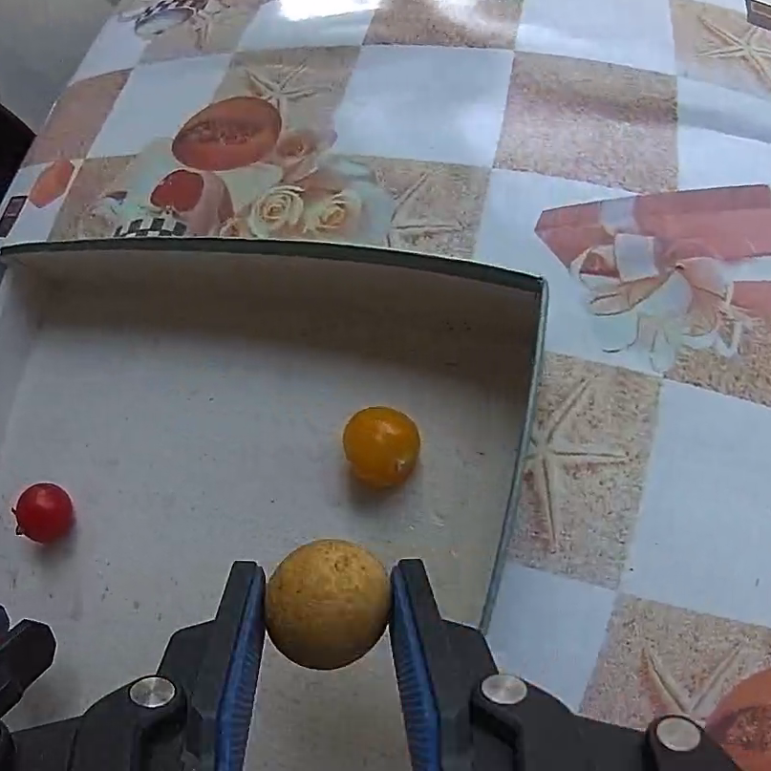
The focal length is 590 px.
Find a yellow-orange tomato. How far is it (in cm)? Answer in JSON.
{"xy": [383, 441], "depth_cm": 15.7}
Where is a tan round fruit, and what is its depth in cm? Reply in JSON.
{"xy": [330, 592], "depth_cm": 10.7}
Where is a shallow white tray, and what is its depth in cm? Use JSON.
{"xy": [186, 386], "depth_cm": 20.0}
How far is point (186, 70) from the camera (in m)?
0.248
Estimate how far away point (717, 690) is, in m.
0.128
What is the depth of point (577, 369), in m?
0.162
